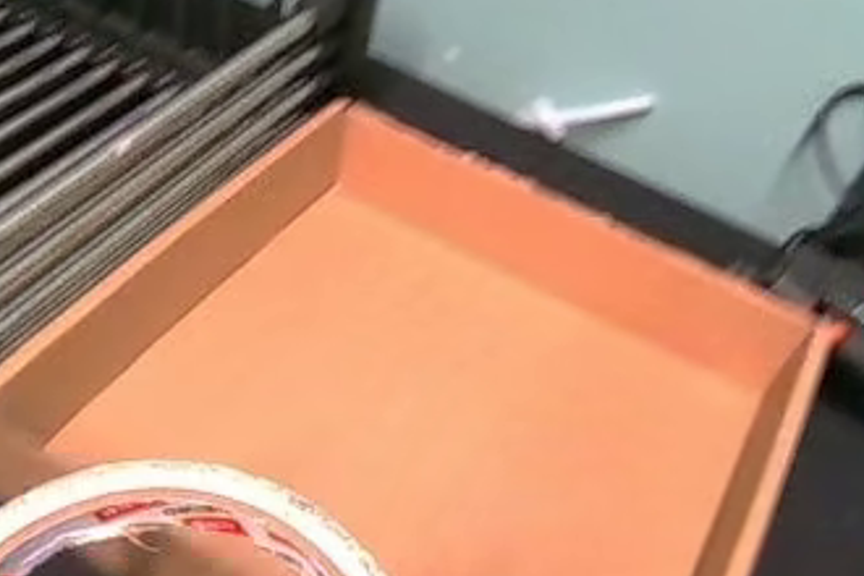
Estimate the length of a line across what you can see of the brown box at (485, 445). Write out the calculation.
Real size ≈ 20.1 cm
Edges: (123, 267), (748, 575)
Apparent size = √((748 − 123)² + (575 − 267)²) = 697 px
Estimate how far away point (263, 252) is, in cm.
39.4
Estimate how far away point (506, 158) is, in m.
0.473
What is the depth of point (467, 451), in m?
0.339
